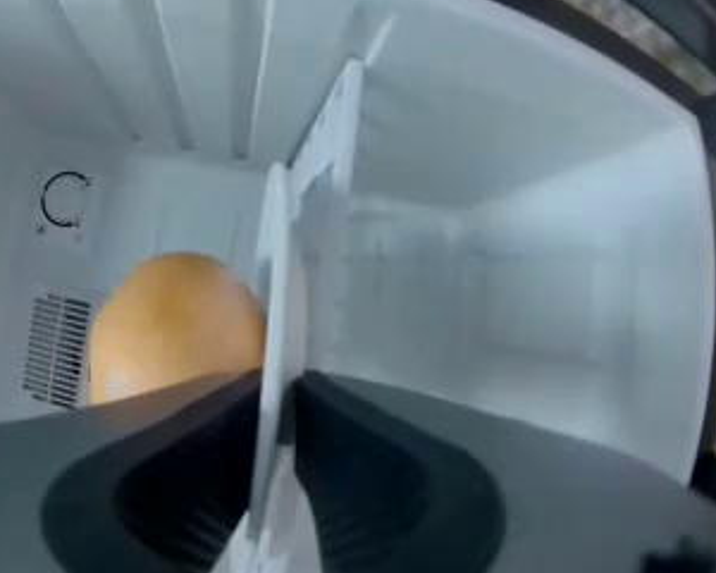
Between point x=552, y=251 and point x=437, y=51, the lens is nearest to point x=437, y=51.
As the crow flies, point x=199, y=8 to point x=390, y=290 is 10 inches.
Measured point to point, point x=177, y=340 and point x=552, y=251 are 9 inches apart.
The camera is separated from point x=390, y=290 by 13 inches.
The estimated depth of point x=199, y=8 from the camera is 3 inches.
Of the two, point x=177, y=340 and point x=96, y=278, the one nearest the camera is point x=177, y=340.
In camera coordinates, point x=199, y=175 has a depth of 10 inches.
